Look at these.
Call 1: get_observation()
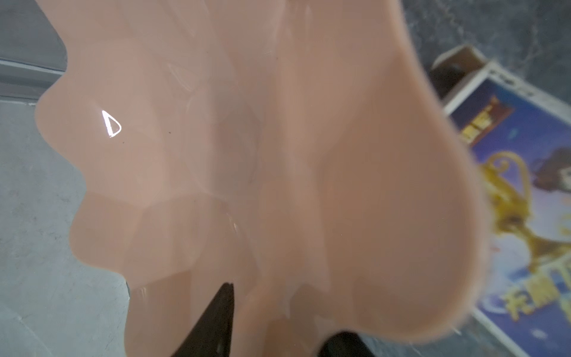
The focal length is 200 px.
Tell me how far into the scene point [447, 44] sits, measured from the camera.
The camera is separated from point [447, 44] by 0.076 m.
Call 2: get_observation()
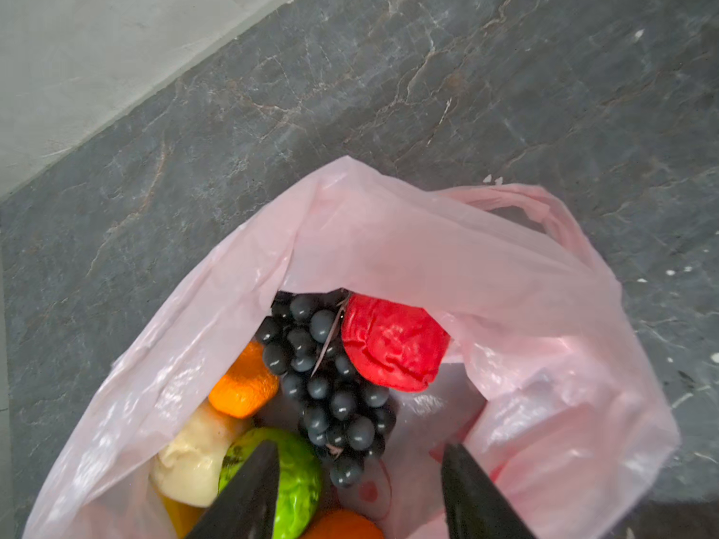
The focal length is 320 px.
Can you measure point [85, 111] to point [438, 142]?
Measured point to point, point [85, 111] and point [438, 142] are 0.419 m apart.
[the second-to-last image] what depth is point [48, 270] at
The distance from the camera to point [48, 270] is 0.263 m.
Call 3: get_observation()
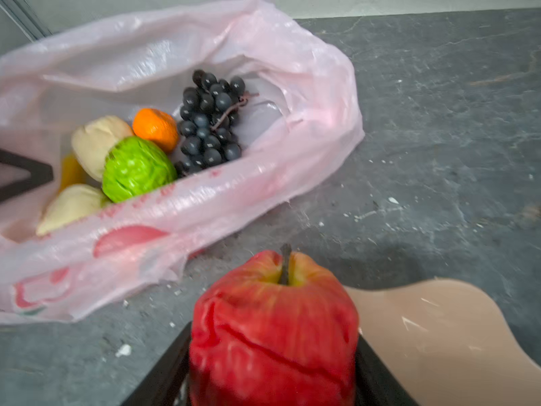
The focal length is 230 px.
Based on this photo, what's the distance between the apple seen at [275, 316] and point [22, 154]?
A string stretched from the apple seen at [275, 316] to point [22, 154] would measure 0.293 m.
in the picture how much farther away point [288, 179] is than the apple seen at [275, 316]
The extra depth of point [288, 179] over the apple seen at [275, 316] is 0.113 m.
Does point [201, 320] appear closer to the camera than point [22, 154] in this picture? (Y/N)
Y
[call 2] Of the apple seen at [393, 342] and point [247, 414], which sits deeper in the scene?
Of the apple seen at [393, 342] and point [247, 414], the more remote from the camera is point [247, 414].
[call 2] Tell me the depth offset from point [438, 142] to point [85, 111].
The depth gap between point [438, 142] and the farther point [85, 111] is 0.151 m.
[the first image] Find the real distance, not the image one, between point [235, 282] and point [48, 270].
The 3D distance between point [235, 282] and point [48, 270] comes to 0.298 m.
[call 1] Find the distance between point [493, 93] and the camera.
From the look of it, point [493, 93] is 0.060 m from the camera.
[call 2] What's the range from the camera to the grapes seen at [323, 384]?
From the look of it, the grapes seen at [323, 384] are 0.207 m from the camera.
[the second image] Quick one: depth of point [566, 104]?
Looking through the camera, point [566, 104] is about 0.203 m away.
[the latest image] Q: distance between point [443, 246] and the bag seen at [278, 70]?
The straight-line distance between point [443, 246] and the bag seen at [278, 70] is 0.213 m.
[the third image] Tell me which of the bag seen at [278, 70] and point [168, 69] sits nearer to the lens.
Measured from the camera, the closer of the bag seen at [278, 70] and point [168, 69] is the bag seen at [278, 70].
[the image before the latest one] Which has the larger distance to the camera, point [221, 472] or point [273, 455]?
Between point [221, 472] and point [273, 455], the greater distance from the camera belongs to point [221, 472].
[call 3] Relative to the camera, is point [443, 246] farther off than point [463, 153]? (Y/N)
N
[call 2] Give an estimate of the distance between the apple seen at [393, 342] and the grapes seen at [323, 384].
Taking depth into account, the apple seen at [393, 342] and the grapes seen at [323, 384] are 0.064 m apart.
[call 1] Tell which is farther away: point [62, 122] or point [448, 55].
Between point [62, 122] and point [448, 55], the greater distance from the camera belongs to point [62, 122].
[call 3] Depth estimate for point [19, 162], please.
The estimated depth of point [19, 162] from the camera is 0.210 m.
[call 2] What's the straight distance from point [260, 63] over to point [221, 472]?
Point [221, 472] lies at a distance from point [260, 63] of about 0.315 m.
